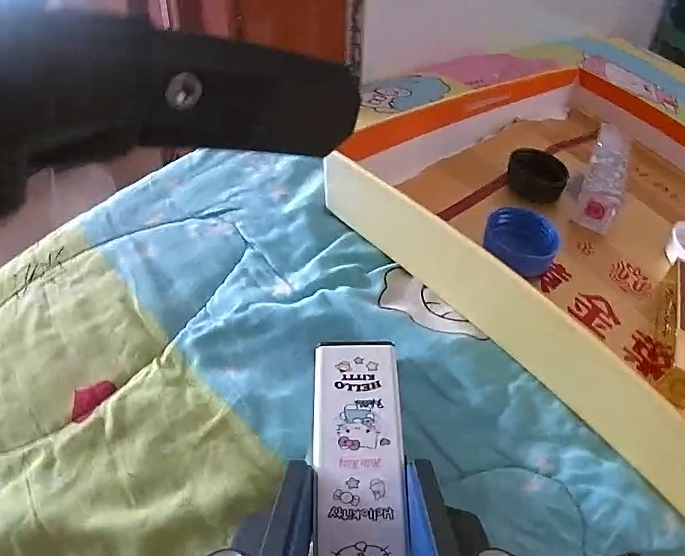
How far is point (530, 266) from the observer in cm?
16.3

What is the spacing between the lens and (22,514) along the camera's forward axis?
0.107m

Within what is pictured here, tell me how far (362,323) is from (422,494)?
0.222ft

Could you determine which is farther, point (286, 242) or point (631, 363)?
point (286, 242)

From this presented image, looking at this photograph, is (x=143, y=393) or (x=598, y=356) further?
(x=143, y=393)

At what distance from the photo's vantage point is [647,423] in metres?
0.106

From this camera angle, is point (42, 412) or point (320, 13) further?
point (320, 13)

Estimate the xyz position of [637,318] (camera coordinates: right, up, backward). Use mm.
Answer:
(118, -12, -157)

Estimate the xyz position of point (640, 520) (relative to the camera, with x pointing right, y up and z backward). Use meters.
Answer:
(0.092, -0.071, -0.104)

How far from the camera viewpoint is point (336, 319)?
155 millimetres

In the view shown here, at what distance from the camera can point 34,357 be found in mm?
148

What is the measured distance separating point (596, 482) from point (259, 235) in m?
0.156

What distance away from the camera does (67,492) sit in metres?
0.114

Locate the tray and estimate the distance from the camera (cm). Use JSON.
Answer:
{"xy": [442, 252], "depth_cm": 15.0}

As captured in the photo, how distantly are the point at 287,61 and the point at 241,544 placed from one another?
0.091 metres

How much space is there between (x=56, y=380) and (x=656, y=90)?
21.49 inches

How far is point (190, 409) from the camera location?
0.135 m

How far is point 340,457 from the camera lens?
0.379 ft

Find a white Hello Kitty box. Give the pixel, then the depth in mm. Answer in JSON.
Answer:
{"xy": [361, 469], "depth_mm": 113}
